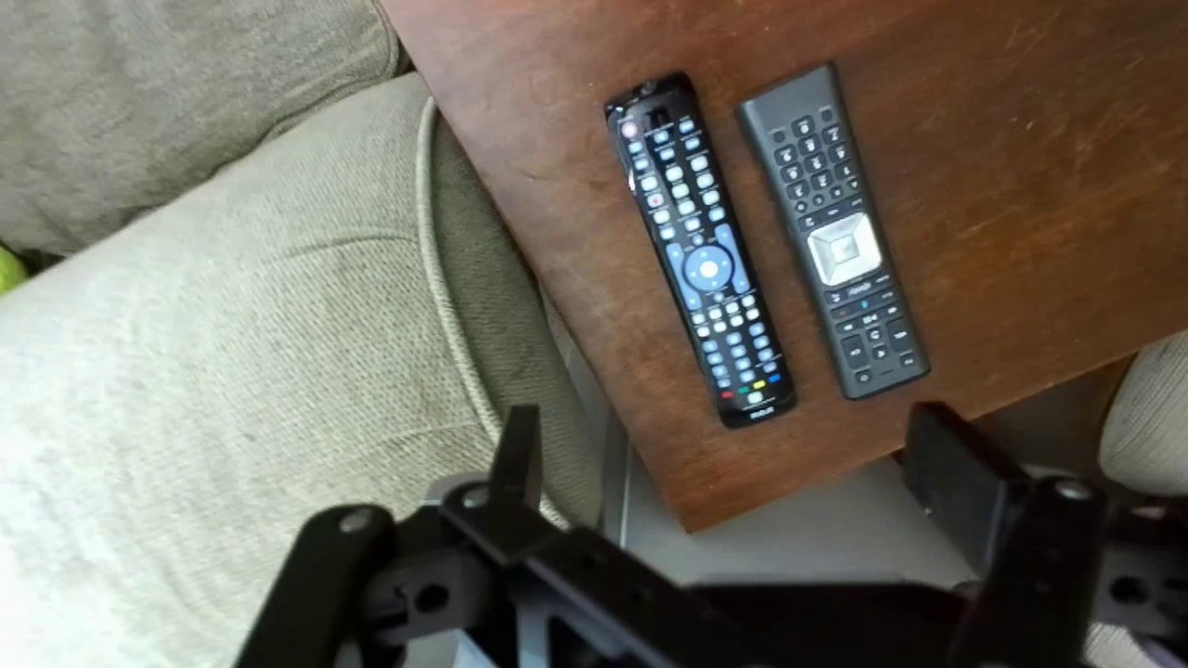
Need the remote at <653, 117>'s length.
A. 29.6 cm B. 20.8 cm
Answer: B
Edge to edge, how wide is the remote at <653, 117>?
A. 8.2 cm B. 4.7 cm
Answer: B
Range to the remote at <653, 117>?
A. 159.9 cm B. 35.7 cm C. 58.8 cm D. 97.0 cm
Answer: B
